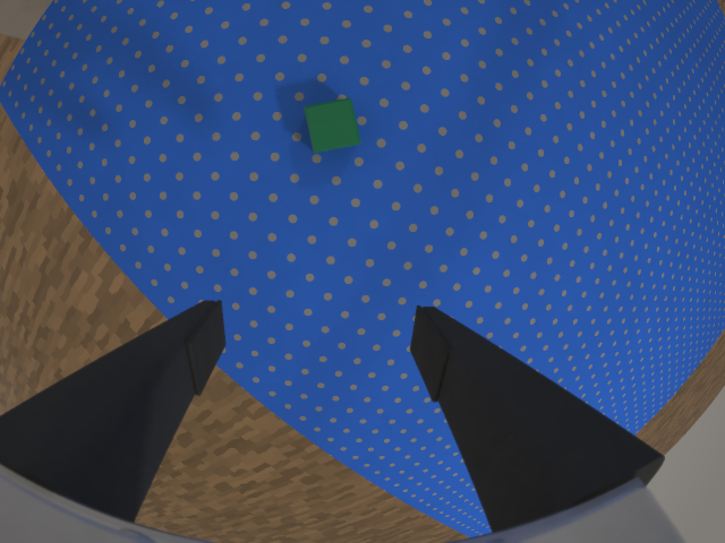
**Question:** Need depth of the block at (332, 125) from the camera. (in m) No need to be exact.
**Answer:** 0.18

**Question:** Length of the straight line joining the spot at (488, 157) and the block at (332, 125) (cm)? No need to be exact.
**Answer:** 12

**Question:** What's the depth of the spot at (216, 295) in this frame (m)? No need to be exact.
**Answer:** 0.23

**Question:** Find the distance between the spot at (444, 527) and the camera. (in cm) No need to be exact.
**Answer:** 191

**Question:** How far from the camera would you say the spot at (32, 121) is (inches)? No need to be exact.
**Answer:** 6

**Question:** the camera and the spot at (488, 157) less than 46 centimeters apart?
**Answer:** Yes

